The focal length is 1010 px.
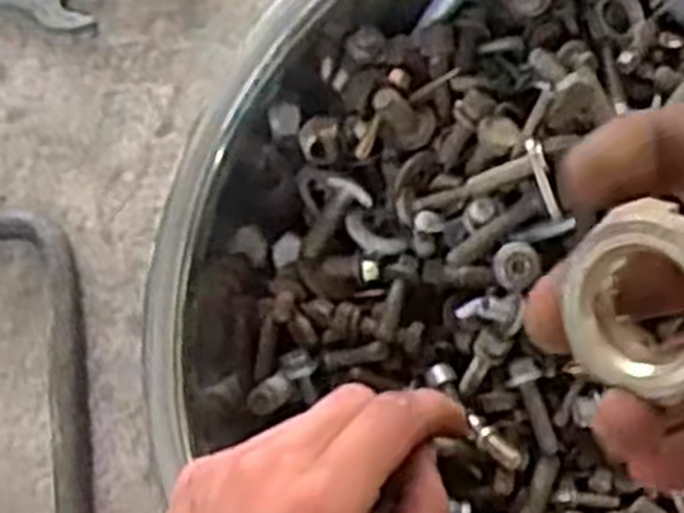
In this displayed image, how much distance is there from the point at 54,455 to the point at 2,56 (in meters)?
0.205

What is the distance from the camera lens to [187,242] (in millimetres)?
376

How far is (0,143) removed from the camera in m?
0.528

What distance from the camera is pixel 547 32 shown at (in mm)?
393

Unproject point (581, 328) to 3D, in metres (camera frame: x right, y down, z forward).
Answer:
(0.049, 0.015, 0.204)

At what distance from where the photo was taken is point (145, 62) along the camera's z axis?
52.6 centimetres

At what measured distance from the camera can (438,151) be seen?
399 mm

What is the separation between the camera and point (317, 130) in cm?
40.4

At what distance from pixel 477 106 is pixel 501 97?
17 millimetres

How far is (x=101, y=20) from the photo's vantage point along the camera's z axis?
1.746ft

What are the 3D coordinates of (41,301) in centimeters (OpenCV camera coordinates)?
(-14.1, 2.2, 49.2)

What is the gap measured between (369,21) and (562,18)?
7.6 centimetres

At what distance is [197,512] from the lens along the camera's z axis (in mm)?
316

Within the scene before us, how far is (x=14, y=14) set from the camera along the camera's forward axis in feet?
1.765

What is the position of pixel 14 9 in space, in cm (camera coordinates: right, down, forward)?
(-16.4, -12.4, 53.8)
